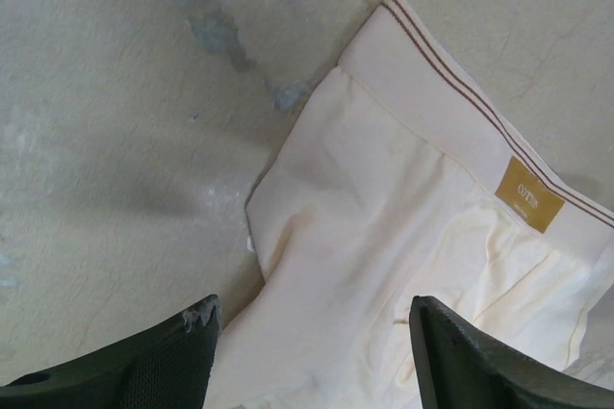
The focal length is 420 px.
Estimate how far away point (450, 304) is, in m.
0.273
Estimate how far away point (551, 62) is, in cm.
21.1
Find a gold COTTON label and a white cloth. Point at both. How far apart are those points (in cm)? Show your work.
Gold COTTON label: at (524, 194), depth ≈ 25.0 cm
White cloth: at (406, 180), depth ≈ 21.1 cm
Difference across the image ≈ 7.8 cm
Depth difference = 25.0 − 21.1 = 3.9 cm
Total distance = √(difference across the image² + depth difference²) = √(7.8² + 3.9²) = 8.7 cm
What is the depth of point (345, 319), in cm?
24.2
